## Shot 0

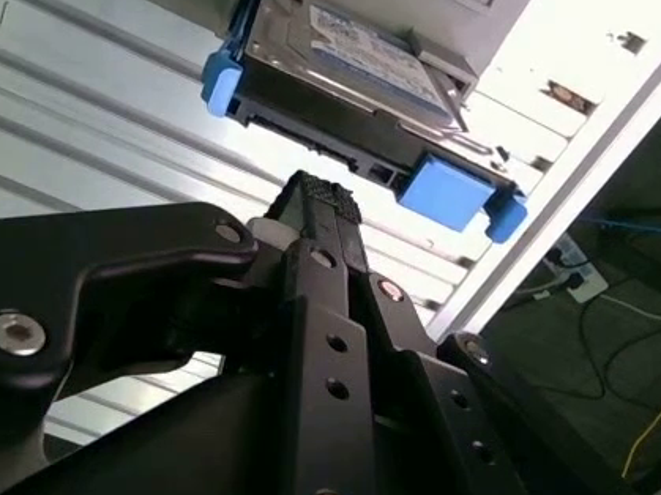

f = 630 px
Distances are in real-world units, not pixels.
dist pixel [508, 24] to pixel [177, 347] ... 29 centimetres.
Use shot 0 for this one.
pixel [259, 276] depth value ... 11 centimetres.
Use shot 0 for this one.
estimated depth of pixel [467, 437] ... 9 centimetres.
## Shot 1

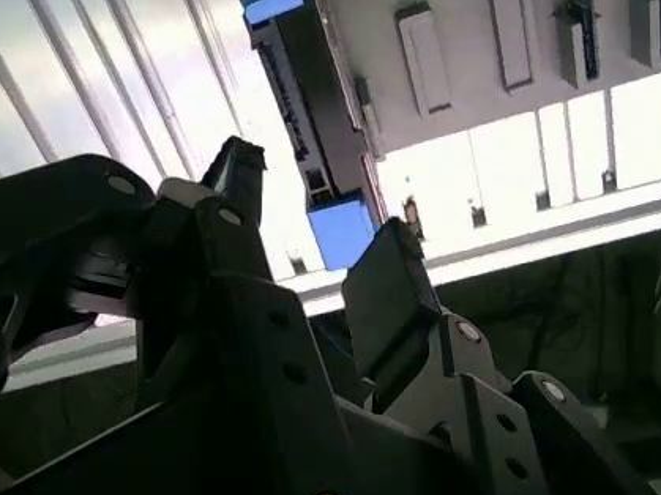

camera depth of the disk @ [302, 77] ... 19 centimetres.
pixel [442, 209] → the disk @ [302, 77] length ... 22 centimetres.
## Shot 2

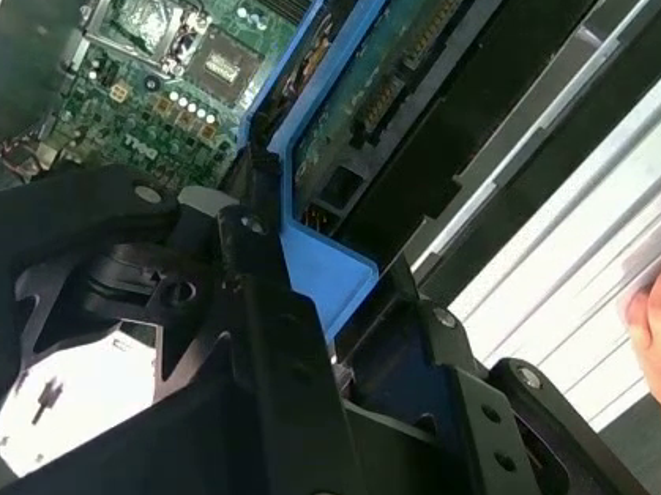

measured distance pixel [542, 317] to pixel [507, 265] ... 6 centimetres.
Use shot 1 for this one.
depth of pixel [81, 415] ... 161 centimetres.
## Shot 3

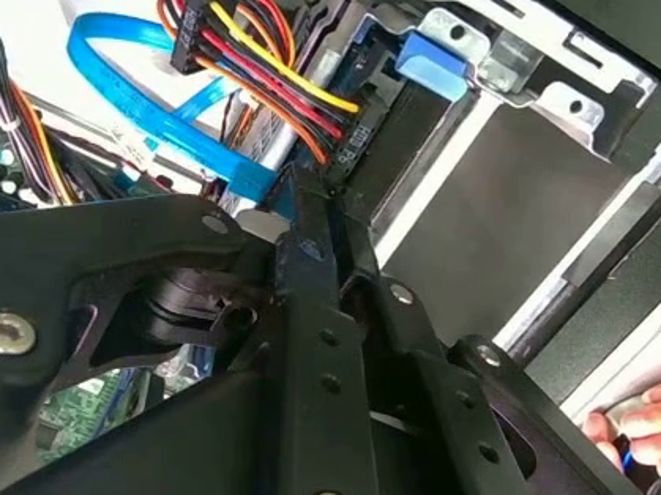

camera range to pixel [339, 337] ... 9 centimetres.
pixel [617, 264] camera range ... 16 centimetres.
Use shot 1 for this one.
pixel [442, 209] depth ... 40 centimetres.
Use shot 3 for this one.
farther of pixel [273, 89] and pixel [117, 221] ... Pixel [273, 89].
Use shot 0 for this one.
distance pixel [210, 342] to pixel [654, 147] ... 133 centimetres.
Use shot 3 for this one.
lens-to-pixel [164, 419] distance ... 7 centimetres.
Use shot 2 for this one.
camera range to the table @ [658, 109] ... 45 centimetres.
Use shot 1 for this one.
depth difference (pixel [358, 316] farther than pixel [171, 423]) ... 7 centimetres.
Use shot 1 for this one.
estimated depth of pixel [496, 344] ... 152 centimetres.
